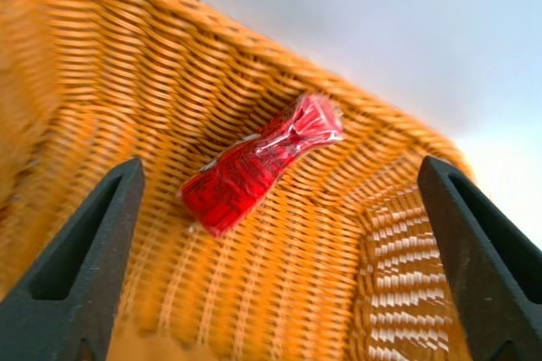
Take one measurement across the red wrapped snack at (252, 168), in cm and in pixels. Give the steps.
Actual size ≈ 9.3 cm
Opposite edges: (195, 215), (335, 103)
Size in pixels = √((335 − 195)² + (215 − 103)²) = 179 px
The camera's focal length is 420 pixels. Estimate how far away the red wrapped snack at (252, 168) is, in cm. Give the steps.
Depth = focal length × actual size ÷ size in pixels = 420 × 9.3 ÷ 179 = 21.8 cm
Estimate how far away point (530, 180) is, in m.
0.309
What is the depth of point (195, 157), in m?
0.278
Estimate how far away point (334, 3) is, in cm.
20.9
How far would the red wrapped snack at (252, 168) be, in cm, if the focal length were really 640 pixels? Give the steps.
Depth = focal length × actual size ÷ size in pixels = 640 × 9.3 ÷ 179 = 33.3 cm
